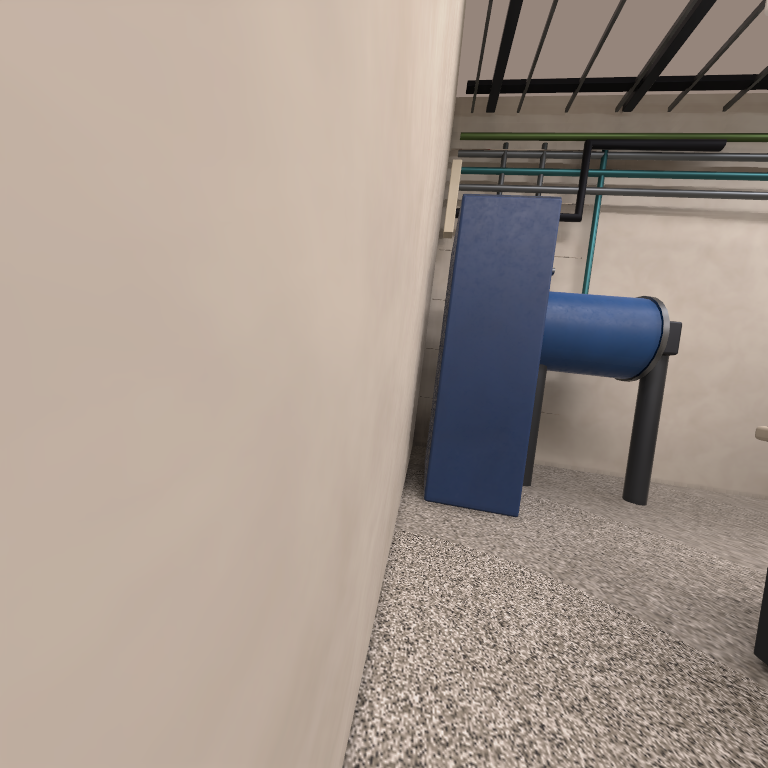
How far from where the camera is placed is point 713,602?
1.257m

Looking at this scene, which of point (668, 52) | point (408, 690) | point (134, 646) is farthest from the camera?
point (668, 52)

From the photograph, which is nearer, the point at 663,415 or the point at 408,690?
the point at 408,690

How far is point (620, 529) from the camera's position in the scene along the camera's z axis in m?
1.874

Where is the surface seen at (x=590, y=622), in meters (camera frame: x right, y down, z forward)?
(0.745, 0.861, 1.059)

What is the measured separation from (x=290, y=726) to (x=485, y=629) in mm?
1009

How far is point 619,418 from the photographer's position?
320.5cm

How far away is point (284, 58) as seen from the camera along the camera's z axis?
11.6cm

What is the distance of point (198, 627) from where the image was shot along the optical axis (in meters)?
0.107

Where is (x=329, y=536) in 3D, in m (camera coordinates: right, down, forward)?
(-0.051, 0.142, 0.273)

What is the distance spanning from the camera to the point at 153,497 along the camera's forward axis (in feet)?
0.269

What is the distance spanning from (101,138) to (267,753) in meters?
0.316

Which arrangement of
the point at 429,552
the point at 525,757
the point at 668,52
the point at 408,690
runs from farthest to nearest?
the point at 668,52, the point at 429,552, the point at 408,690, the point at 525,757

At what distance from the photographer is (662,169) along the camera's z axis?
3.114 metres

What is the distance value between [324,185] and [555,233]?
83.22 inches

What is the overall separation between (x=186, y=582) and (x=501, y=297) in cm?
201.5

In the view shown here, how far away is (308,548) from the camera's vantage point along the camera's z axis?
218 mm

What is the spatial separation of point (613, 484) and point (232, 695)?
145.80 inches

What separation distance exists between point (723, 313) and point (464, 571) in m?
3.964

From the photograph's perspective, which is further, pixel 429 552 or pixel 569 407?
pixel 569 407

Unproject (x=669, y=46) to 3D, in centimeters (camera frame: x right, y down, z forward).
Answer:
(243.7, -288.1, 250.5)

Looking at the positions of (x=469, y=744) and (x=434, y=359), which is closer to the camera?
(x=469, y=744)

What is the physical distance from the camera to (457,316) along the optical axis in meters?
1.883
